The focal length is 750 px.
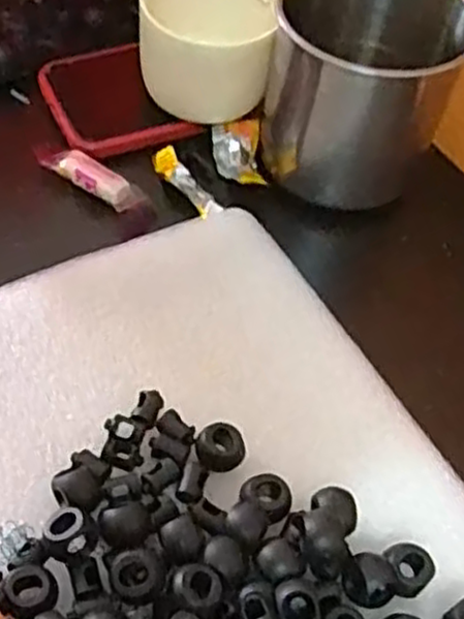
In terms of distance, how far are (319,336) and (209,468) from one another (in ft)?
0.27

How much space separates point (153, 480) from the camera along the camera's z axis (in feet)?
0.85

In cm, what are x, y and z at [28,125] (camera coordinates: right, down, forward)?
(-10.5, -9.1, 39.1)

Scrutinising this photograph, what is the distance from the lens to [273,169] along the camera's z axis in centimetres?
38.1

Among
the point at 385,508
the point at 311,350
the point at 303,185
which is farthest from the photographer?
the point at 303,185

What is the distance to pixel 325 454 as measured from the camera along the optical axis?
286mm

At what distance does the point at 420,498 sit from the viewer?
27.5cm

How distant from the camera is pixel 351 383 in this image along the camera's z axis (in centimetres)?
30.6

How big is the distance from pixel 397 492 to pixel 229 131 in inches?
7.98

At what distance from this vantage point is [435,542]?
266 mm

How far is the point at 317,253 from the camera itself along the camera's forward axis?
0.40 meters

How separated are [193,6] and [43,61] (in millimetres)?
82

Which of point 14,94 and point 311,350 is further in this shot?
point 14,94

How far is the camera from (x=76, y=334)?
301 mm

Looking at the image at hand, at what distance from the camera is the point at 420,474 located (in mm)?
281

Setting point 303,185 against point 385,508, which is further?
point 303,185

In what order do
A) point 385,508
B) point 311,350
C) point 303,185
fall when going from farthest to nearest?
point 303,185, point 311,350, point 385,508

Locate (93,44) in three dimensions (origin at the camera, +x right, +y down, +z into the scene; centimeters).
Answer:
(-7.6, -13.8, 42.1)

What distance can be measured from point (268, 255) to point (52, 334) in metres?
0.10

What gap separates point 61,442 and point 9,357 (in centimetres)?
4.4

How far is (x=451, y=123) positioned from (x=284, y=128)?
9.8cm

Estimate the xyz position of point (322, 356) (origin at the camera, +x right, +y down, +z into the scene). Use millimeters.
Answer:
(36, 21, 313)
